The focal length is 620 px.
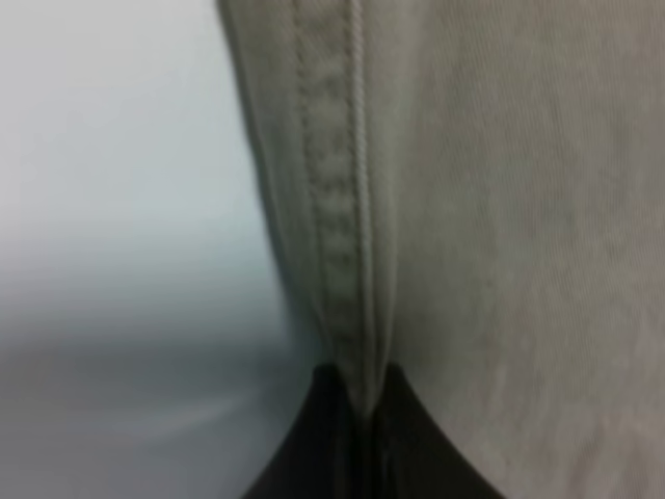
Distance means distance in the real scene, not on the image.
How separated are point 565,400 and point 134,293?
0.090 meters

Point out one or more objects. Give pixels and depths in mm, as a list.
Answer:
- stitched hem [339, 228]: 107 mm

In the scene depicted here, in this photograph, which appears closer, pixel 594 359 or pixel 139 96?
pixel 139 96

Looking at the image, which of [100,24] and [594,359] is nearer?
[100,24]

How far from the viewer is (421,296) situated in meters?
0.117

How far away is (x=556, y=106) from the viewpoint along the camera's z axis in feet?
0.349

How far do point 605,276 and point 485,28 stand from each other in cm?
5.3

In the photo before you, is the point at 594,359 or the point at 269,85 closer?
the point at 269,85

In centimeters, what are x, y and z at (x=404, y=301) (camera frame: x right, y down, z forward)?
(1.4, 0.9, 11.7)

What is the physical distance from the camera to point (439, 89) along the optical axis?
0.103 meters

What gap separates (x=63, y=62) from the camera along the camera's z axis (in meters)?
0.090

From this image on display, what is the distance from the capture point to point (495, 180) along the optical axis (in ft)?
0.360

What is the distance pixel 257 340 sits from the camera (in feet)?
0.382

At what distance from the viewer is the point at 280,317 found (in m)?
0.116

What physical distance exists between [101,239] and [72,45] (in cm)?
3.0

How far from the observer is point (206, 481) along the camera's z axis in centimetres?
12.5

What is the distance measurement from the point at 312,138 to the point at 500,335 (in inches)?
2.15

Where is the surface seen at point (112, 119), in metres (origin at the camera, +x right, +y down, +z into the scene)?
(-0.033, -0.020, 0.095)
